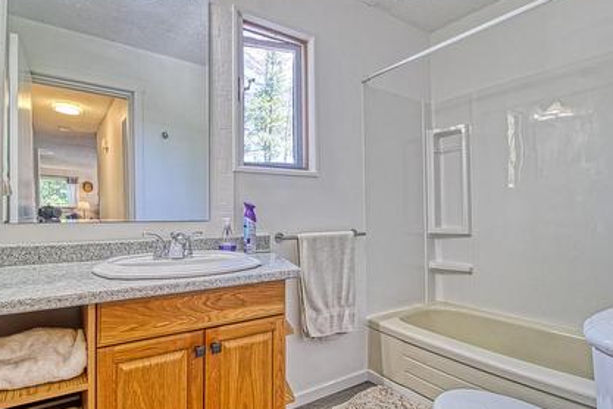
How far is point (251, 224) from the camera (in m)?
1.583
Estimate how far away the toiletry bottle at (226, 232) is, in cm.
156.6
